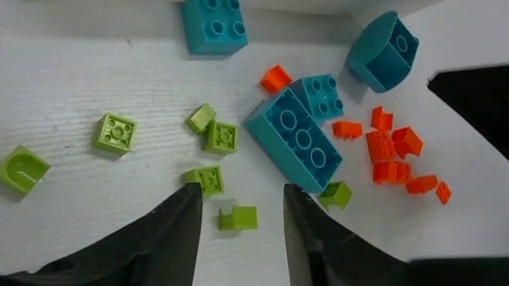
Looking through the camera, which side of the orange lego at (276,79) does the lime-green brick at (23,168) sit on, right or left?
left

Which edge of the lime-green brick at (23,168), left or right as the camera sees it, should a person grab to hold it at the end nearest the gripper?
right

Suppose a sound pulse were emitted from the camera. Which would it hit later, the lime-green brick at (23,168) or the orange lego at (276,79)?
the orange lego

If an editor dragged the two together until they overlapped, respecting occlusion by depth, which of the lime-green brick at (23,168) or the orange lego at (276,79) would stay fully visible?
the lime-green brick

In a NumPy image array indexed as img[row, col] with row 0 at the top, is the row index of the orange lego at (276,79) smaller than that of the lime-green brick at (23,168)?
yes

